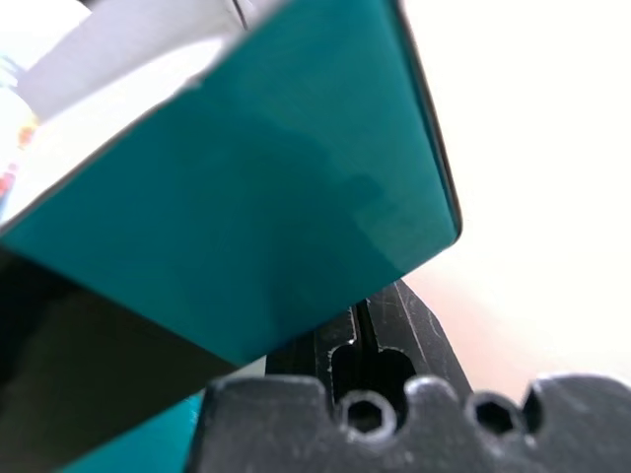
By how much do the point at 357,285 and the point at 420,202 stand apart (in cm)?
1.7

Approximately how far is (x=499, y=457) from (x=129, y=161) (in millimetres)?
56

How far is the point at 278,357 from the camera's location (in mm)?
65

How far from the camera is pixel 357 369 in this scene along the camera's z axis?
6.6 cm

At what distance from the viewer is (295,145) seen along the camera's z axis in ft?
0.171

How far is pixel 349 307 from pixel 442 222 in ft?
0.070

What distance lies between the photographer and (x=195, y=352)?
0.065 m

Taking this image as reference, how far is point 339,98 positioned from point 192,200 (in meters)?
0.024

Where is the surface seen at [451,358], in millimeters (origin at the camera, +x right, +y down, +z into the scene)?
(23, 20, 64)

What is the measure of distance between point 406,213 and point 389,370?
0.086ft

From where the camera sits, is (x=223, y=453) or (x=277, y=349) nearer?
(x=223, y=453)

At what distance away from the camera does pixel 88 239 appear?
0.052 meters

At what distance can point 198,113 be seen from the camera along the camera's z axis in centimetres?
4.7

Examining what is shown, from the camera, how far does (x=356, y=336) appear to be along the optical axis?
63 mm

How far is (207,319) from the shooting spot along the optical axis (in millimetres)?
62

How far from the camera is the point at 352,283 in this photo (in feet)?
0.207

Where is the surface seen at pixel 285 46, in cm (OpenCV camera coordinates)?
(-0.3, -2.2, 4.5)

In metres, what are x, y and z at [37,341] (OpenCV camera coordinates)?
(-0.043, 0.017, 0.061)

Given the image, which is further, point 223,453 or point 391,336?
point 391,336

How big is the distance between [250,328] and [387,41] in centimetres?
4.6

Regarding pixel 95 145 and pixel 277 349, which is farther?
pixel 277 349
